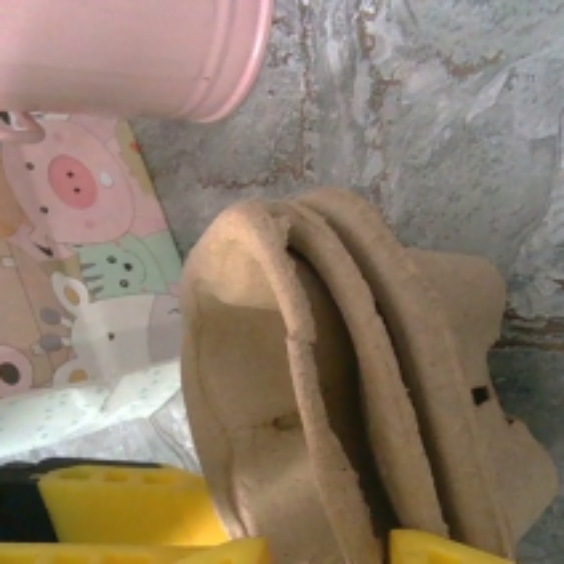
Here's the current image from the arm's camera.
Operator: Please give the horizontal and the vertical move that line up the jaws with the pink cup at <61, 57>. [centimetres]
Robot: Left: 7.9 cm, up: 7.9 cm
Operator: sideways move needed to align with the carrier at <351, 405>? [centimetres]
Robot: Right: 0.4 cm
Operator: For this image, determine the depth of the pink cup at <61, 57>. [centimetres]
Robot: ~16.8 cm
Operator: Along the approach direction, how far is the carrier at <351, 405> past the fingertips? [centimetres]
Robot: ~1.2 cm
